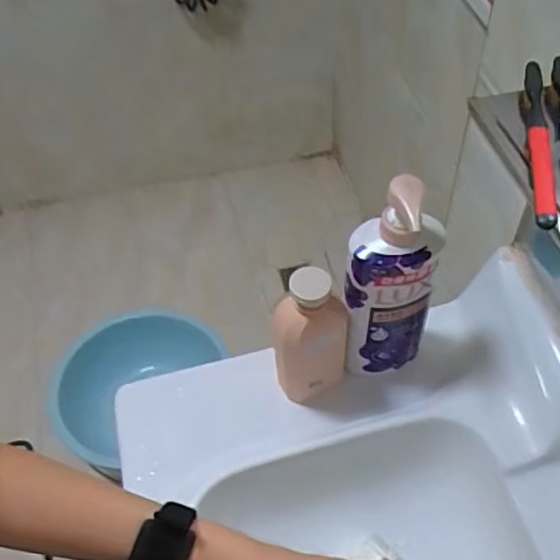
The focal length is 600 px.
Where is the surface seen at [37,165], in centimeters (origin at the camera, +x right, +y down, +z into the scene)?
(-66.4, -30.5, 186.5)

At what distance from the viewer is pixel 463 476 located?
22.83 inches

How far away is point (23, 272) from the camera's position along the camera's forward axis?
1907 millimetres

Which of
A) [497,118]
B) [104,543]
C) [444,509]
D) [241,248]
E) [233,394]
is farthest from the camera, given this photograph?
[241,248]

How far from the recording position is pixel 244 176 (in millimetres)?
1848

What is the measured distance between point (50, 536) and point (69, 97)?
1587 mm

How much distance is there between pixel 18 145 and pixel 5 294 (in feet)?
1.409

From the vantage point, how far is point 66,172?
74.40 inches

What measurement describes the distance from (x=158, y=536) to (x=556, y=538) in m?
0.380

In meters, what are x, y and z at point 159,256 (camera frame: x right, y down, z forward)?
(-0.338, -0.054, 1.861)

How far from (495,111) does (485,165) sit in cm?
25.3

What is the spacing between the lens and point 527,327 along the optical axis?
65.5cm

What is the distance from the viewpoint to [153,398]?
66.3 centimetres

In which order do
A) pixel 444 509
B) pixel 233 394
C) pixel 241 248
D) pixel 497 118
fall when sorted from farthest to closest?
pixel 241 248 > pixel 233 394 > pixel 444 509 > pixel 497 118

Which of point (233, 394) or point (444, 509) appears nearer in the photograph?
point (444, 509)

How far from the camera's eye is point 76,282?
191.0 cm

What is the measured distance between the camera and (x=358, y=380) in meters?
0.663

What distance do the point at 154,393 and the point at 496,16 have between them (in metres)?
0.601

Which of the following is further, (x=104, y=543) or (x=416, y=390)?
(x=416, y=390)

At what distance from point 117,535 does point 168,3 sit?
141.0 cm

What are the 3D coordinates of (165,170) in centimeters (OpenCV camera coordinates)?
(-33.0, -31.7, 193.9)

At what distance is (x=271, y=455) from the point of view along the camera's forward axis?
1.939ft

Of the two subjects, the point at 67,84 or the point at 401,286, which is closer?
the point at 401,286
